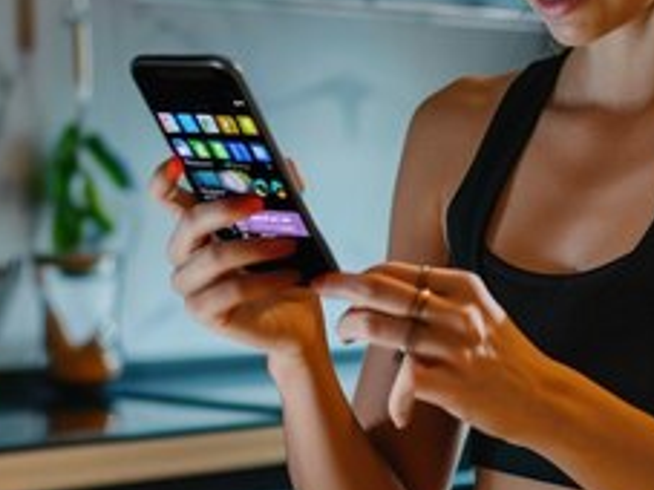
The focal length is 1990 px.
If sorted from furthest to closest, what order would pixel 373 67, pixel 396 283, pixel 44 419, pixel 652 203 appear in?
pixel 373 67, pixel 44 419, pixel 652 203, pixel 396 283

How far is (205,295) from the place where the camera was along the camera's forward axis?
138cm

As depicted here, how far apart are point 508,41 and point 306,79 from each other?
572 millimetres

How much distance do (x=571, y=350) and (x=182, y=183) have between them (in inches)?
13.7

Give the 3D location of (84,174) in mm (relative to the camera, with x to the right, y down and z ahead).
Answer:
(-394, -115, 3234)

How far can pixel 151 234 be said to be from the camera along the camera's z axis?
3.41m

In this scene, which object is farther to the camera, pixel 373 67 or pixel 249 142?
pixel 373 67

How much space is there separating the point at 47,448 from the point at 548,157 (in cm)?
107

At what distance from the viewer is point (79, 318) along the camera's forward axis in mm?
3094

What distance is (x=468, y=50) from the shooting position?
12.9ft

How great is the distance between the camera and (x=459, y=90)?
1.76 m

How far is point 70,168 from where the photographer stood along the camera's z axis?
3.19 meters

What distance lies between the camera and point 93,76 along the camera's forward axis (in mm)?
3293

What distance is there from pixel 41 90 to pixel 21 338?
15.9 inches

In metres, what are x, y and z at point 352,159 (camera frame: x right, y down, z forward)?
(0.05, -0.16, 3.73)

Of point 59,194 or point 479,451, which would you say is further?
point 59,194

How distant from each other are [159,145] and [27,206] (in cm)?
29

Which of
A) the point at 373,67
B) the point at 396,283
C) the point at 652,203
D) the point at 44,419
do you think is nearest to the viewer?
the point at 396,283

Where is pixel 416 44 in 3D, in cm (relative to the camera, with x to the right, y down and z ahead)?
(17, -38, 381)

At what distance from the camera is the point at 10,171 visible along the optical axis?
3.21 meters

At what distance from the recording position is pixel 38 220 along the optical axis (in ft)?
10.7

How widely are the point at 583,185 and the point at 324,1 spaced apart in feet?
6.59

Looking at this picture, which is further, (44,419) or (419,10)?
(419,10)
